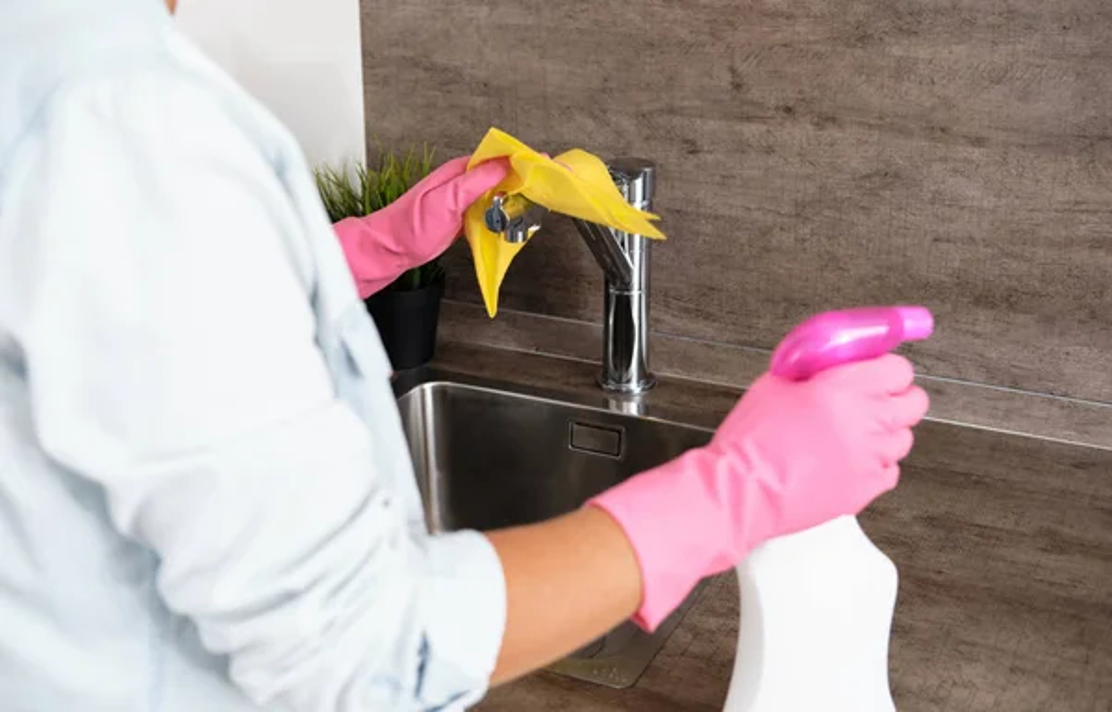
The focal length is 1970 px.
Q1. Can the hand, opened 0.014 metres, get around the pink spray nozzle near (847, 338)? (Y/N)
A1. N.

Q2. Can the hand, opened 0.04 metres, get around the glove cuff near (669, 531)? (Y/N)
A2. N.

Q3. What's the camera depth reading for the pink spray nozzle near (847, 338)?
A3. Approximately 1.25 metres.

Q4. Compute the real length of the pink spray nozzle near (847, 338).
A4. Approximately 0.10 metres.

